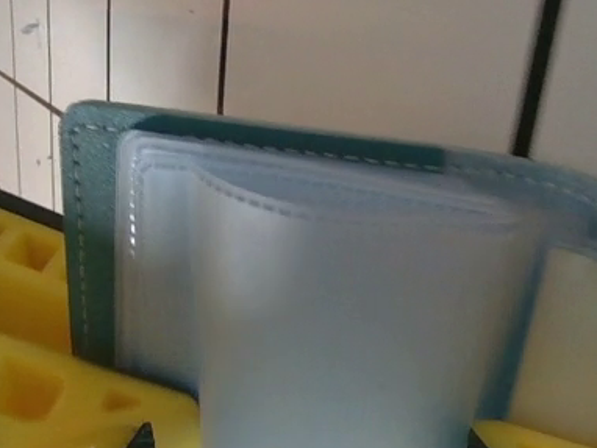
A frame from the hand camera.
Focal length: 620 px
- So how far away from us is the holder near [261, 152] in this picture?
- 0.084 m.
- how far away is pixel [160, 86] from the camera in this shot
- 0.210 m.
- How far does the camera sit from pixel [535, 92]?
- 0.093 m.
